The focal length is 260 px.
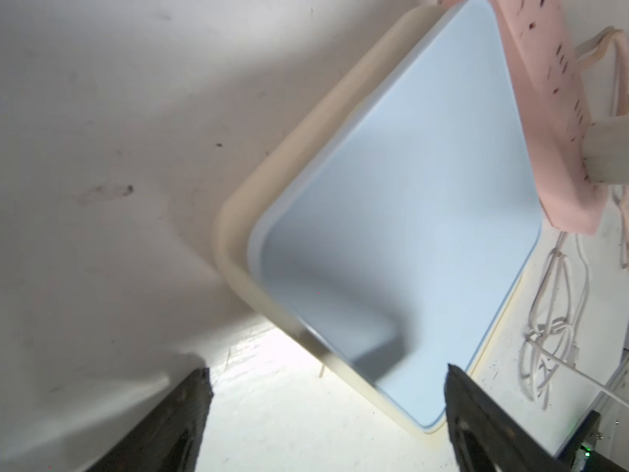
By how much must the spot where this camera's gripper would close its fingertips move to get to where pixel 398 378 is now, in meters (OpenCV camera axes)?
(0.029, 0.002, 0.006)

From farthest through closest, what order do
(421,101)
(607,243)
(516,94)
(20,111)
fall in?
(607,243)
(516,94)
(421,101)
(20,111)

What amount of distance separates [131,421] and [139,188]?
0.235 ft

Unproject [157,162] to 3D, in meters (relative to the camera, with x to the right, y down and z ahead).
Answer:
(-0.047, -0.021, 0.081)

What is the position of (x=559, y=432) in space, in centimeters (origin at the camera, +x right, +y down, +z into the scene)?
(33.6, 25.2, 35.9)

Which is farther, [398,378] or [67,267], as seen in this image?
[398,378]

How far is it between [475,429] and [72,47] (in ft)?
0.474

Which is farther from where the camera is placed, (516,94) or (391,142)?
(516,94)

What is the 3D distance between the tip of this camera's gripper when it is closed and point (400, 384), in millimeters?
32

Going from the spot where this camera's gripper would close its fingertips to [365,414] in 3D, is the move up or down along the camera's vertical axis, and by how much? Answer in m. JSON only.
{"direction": "down", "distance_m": 0.044}

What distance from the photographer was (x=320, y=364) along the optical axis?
0.127 m

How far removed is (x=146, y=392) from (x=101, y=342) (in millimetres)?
22

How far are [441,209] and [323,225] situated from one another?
0.176ft

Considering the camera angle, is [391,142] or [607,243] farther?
[607,243]

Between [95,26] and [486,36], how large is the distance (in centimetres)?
12.8

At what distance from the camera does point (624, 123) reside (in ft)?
0.573

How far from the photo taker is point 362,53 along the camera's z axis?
0.109 metres

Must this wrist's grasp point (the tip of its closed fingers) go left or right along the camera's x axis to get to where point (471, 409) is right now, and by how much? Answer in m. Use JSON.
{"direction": "right", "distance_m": 0.043}

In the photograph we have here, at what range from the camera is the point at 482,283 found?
124 mm

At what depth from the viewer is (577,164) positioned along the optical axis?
0.179 metres

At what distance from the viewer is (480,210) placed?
0.378 ft

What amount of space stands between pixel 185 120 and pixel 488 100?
116mm

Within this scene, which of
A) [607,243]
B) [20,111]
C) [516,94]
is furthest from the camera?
[607,243]

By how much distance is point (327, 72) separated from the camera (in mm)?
102

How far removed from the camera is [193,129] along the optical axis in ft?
0.274

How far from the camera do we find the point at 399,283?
0.311 ft

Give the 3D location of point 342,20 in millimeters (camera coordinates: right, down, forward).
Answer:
(11, -79, 102)
